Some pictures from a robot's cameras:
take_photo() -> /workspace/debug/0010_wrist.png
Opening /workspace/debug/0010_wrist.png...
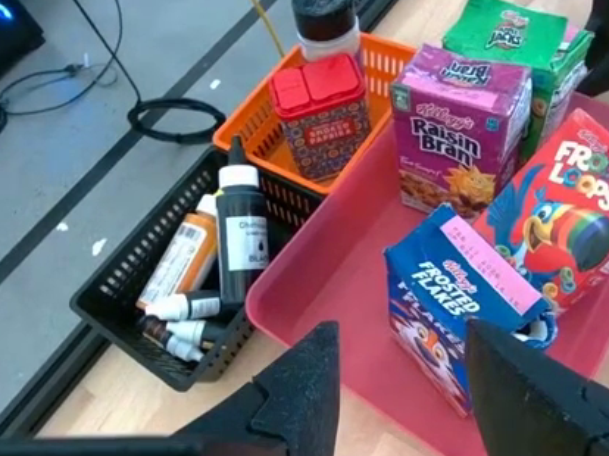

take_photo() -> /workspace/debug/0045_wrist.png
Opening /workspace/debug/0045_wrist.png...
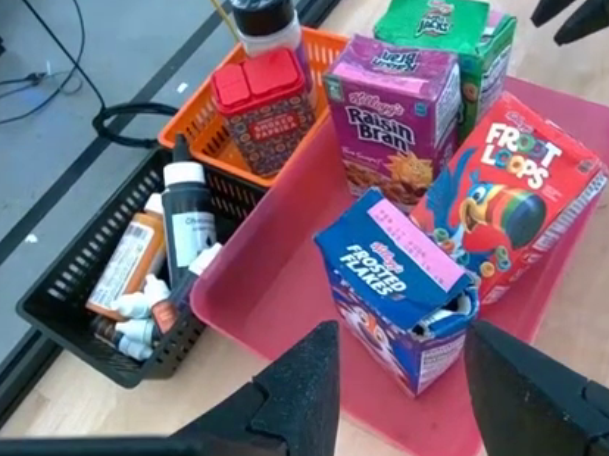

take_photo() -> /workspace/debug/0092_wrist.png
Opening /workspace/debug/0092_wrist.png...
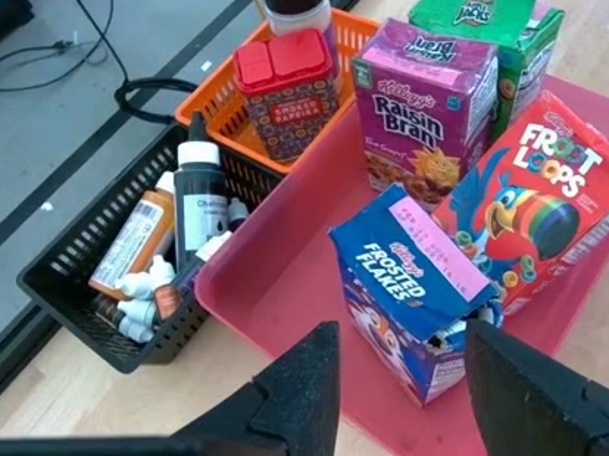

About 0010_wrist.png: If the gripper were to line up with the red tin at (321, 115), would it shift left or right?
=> That's left.
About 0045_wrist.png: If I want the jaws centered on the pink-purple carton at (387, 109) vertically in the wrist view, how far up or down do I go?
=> Offset is 39 mm up.
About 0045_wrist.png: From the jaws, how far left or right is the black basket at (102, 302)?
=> Should be 184 mm left.
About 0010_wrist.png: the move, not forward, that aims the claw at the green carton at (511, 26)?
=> It needs 82 mm right and 86 mm up.
